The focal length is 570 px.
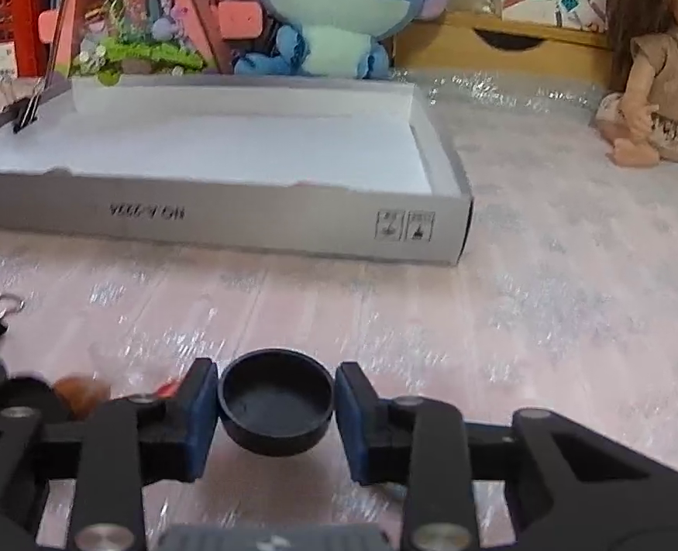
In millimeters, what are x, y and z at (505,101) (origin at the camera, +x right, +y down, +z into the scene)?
(166, -166, 530)

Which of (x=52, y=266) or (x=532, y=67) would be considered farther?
(x=532, y=67)

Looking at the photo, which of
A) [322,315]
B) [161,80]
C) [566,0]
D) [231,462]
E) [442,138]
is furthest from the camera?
[566,0]

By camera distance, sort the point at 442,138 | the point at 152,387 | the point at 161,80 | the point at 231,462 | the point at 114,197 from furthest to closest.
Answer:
the point at 161,80, the point at 442,138, the point at 114,197, the point at 152,387, the point at 231,462

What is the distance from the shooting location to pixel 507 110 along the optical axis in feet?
1.72

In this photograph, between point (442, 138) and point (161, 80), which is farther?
point (161, 80)

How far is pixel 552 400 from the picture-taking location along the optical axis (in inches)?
7.90

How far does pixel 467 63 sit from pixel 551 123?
0.349 ft

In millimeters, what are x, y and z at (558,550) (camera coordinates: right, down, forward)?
(25, 31, 56)

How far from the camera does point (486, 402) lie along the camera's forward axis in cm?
19.9

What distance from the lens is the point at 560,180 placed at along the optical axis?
15.07 inches

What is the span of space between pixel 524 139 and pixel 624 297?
230 millimetres

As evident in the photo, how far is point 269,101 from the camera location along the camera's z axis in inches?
17.90

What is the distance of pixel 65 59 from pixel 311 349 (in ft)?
1.36

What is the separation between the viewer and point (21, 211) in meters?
0.26

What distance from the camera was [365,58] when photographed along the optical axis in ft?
1.50

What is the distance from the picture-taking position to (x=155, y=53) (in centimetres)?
46.7

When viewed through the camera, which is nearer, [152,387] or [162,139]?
[152,387]

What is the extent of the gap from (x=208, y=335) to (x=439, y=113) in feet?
1.17

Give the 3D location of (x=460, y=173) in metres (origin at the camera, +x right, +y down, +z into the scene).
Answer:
(0.064, -0.052, 0.294)

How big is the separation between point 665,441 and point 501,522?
0.08 meters

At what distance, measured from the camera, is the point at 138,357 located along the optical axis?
0.665 ft

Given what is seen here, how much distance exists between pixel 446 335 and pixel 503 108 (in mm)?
365
